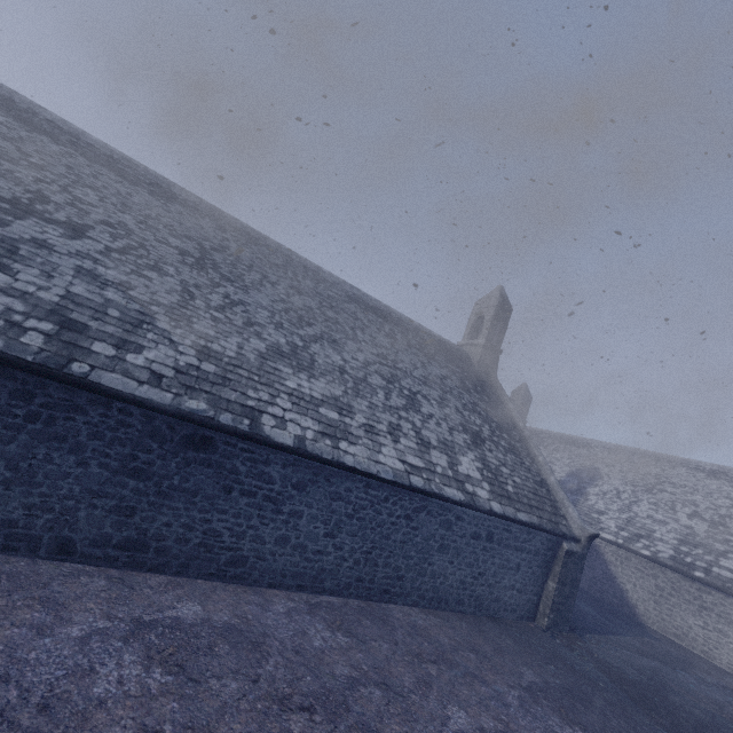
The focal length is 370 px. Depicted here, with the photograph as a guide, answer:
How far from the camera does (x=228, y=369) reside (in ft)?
26.2

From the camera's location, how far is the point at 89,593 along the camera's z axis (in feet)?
18.1

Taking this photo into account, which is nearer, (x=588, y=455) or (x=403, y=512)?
(x=403, y=512)

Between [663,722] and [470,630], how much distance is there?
444 cm

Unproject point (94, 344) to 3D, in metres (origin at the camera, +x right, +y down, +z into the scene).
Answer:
(-4.82, -0.40, 6.49)

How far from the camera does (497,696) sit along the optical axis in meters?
6.84

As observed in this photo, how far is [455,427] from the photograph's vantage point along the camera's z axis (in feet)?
40.4

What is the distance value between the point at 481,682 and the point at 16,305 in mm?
10846

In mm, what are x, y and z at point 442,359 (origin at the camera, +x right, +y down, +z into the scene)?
(3270, -320, 15734)

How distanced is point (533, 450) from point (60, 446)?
14.6 metres

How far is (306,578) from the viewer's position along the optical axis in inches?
314

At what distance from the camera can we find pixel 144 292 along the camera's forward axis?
8.03 m

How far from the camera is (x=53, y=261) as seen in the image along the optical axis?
7141mm

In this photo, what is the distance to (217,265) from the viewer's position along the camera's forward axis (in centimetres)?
1056

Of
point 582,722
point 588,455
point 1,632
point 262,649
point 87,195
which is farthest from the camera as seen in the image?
point 588,455

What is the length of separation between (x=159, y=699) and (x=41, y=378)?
4874 millimetres

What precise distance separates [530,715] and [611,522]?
17041 mm

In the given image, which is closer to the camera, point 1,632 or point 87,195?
point 1,632

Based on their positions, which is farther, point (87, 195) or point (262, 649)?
point (87, 195)

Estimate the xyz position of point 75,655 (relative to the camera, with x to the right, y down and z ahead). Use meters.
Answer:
(-3.52, 3.49, 4.42)

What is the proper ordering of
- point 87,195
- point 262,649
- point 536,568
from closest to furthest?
point 262,649, point 87,195, point 536,568

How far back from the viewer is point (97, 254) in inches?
315

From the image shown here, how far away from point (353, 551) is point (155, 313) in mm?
6891
